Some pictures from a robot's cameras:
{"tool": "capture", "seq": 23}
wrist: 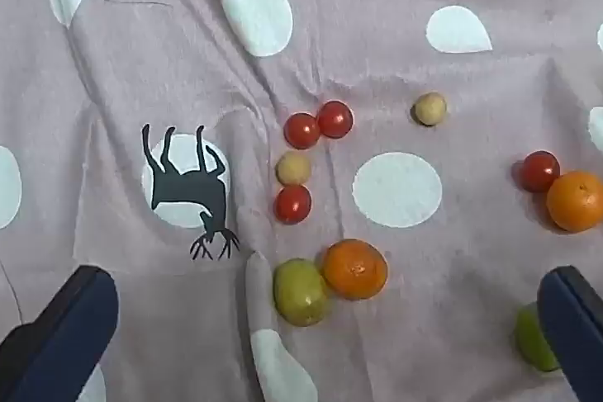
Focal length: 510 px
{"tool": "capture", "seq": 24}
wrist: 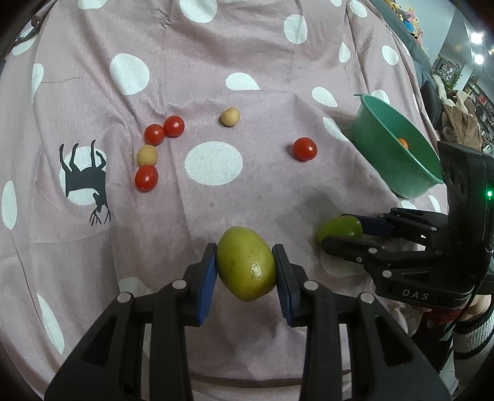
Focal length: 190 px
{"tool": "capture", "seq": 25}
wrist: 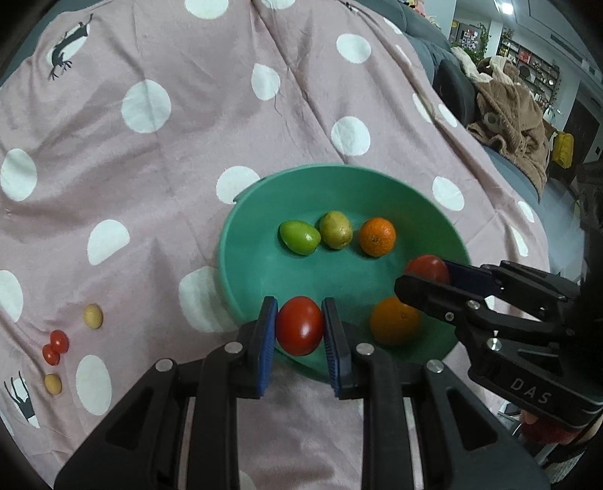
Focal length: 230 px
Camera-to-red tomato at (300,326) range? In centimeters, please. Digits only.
10.1

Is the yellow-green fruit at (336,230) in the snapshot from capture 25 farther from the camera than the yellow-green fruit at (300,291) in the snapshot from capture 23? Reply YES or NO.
NO.

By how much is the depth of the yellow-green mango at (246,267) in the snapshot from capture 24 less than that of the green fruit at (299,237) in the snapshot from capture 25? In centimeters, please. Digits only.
14.0

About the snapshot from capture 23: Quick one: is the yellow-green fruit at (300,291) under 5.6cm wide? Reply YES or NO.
YES.

